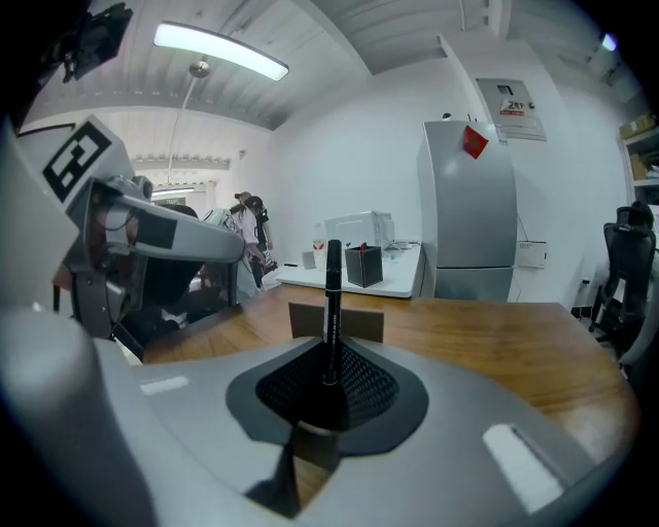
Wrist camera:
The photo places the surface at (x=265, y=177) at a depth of 2.28 m.
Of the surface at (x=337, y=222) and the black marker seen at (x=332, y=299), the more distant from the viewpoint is the surface at (x=337, y=222).
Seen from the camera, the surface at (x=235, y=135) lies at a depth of 2.03 m.
